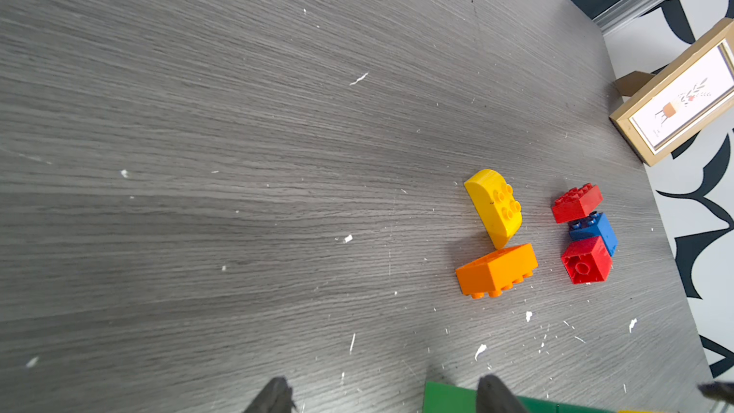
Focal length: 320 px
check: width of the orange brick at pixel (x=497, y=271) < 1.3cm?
no
